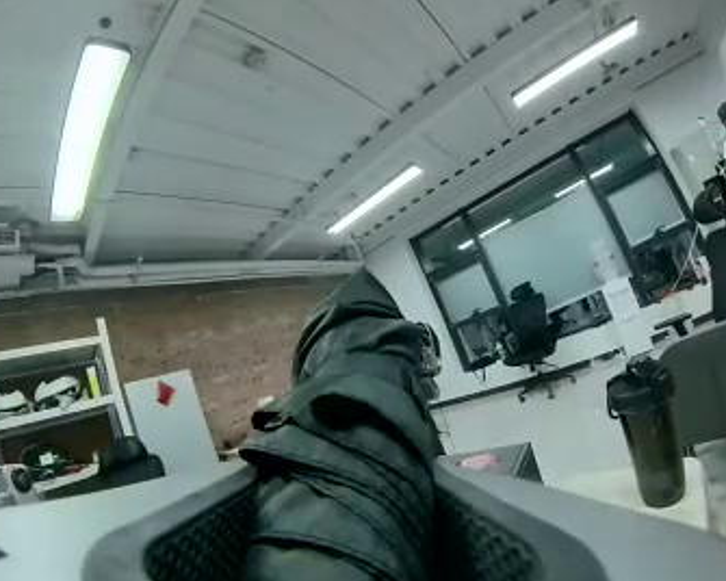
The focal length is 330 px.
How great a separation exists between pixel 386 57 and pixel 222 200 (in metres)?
1.904

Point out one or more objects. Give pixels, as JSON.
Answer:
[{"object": "umbrella", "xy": [347, 491]}]

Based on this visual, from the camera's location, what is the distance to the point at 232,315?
365.4cm

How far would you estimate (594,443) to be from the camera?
190.0cm

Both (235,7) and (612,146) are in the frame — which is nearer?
(235,7)

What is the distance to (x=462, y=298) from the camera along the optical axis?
4.753m

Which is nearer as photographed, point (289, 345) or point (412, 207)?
point (289, 345)

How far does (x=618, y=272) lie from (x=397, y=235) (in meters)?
3.105

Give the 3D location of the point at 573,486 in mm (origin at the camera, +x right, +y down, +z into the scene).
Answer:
(377, 343, 469)

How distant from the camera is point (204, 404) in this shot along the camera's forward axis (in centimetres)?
296.6

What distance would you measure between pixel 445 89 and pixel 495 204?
7.594 ft

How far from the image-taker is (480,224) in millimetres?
4514

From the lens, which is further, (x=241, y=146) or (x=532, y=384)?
(x=532, y=384)

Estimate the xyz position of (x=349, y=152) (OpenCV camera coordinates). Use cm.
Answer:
(-11.7, -131.1, 298.2)

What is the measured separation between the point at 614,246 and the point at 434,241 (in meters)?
2.494

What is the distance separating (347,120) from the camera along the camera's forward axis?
8.321ft

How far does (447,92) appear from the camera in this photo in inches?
94.18

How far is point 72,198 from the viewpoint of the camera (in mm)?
1479
